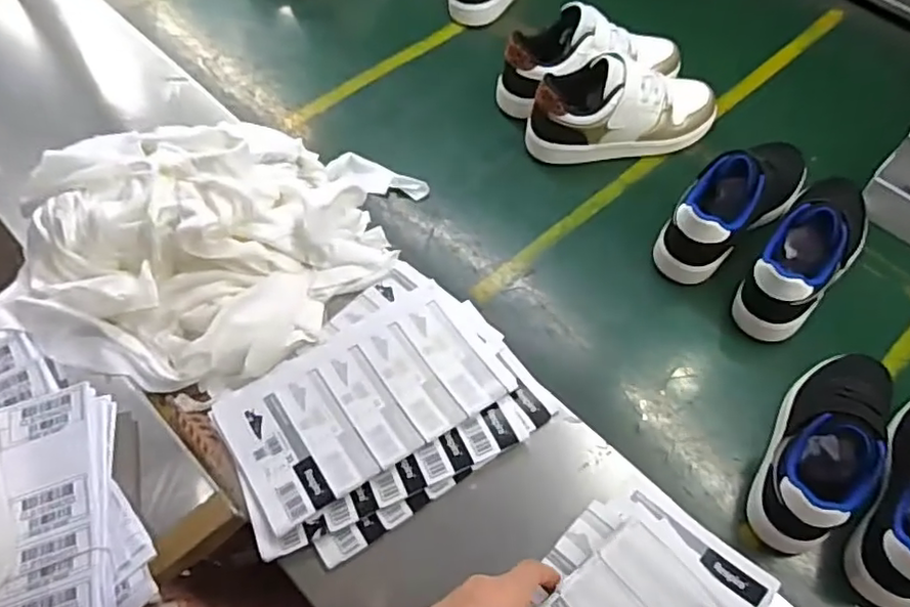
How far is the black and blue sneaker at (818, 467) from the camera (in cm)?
54.5
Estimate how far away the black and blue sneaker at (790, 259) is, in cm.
63.5
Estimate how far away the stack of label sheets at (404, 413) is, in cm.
55.6
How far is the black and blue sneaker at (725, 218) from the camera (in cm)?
66.8
